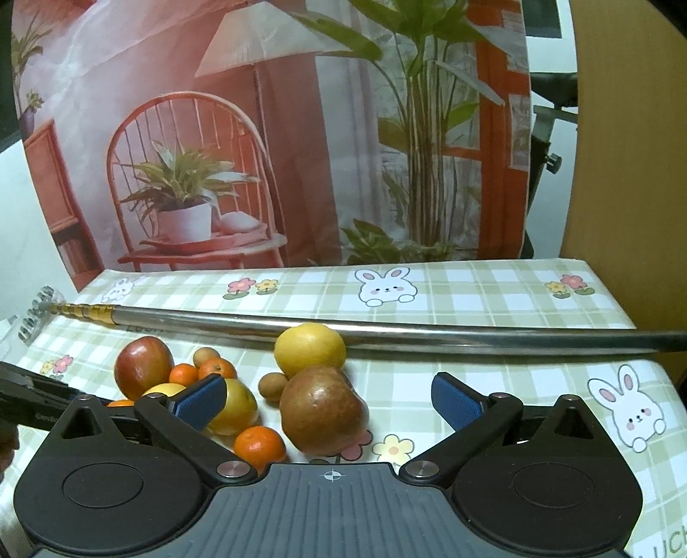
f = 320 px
(1) How far off is the spot at pixel column 341, row 274 from whoever took this picture? Tell me briefly.
Solution: Depth: 43.4 cm.
(2) The spot at pixel column 305, row 285 — depth? Tell me briefly.
Solution: The depth is 41.9 cm.
(3) quick q: the spot at pixel column 101, row 161 under 90 cm from the cam?
Solution: Yes
(4) camera distance: the spot at pixel column 329, row 402 less than the spot at pixel column 157, row 199?
Solution: Yes
(5) Estimate depth: the spot at pixel column 129, row 294. Tell me briefly.
Solution: 46.8 cm, roughly.
(6) Quick one: depth of the spot at pixel column 231, row 308? Tell me briefly.
Solution: Roughly 39.7 cm from the viewpoint.
